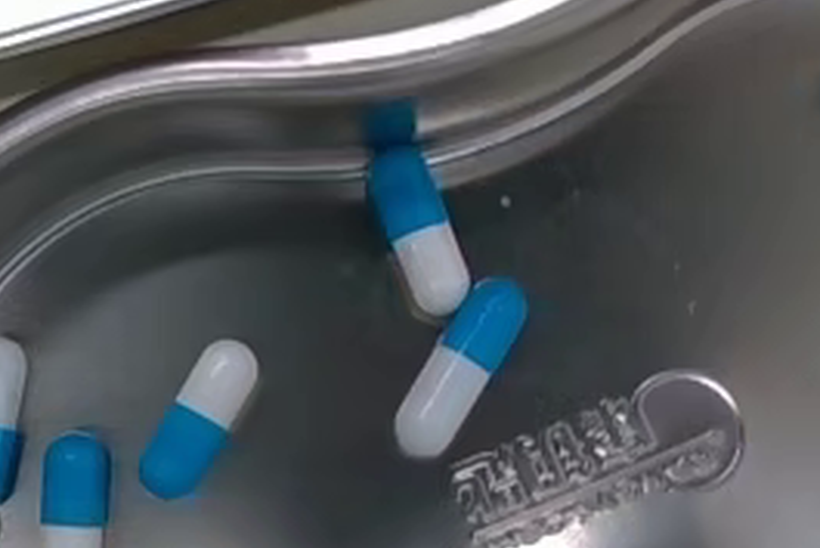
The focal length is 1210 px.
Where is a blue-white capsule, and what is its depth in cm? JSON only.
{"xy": [478, 342], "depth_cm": 14.3}
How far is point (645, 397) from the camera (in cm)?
14.8
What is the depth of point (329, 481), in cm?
14.6
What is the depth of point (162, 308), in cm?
14.5
